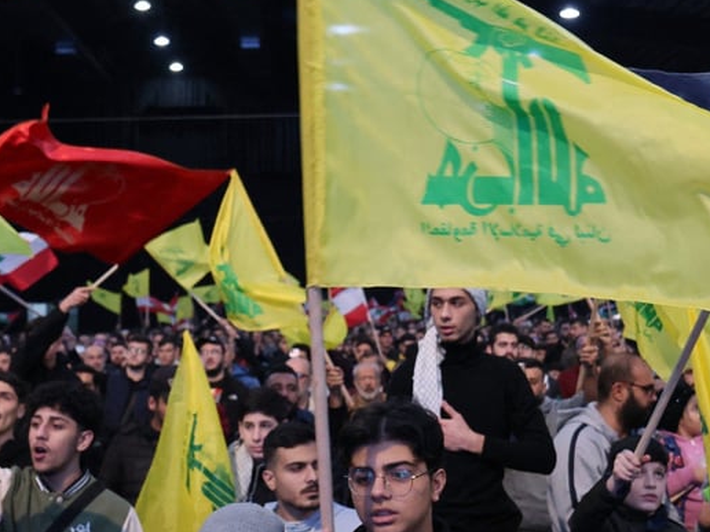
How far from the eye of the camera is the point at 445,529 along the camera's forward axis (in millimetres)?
2810

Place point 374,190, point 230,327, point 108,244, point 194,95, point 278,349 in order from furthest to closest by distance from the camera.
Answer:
point 194,95
point 278,349
point 230,327
point 108,244
point 374,190

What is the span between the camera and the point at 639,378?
447 centimetres

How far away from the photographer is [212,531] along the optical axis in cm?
287

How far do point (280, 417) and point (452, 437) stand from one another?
5.02 ft

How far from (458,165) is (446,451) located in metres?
1.80

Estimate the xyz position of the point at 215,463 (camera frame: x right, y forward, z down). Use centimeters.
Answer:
(-58, 451, 82)

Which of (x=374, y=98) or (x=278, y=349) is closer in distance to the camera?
(x=374, y=98)

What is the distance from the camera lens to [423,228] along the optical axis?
2323mm

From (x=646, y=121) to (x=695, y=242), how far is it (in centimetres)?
28

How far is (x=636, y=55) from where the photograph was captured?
20.9 metres

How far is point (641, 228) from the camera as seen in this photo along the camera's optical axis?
240 centimetres

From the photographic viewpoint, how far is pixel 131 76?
24.9m

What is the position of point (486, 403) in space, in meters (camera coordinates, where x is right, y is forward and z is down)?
(0.50, 4.17, 0.52)

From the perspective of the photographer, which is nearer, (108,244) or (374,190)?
(374,190)

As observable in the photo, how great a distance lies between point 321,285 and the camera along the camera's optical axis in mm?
2222

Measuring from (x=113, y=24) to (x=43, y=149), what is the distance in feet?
55.4

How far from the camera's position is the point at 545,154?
95.5 inches

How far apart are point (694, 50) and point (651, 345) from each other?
15282mm

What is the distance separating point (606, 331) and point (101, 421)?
14.0 ft

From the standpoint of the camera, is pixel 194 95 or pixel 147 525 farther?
pixel 194 95

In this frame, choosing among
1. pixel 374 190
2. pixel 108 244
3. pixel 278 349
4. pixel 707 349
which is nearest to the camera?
pixel 374 190

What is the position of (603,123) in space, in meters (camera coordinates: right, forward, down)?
(0.55, 2.41, -0.32)
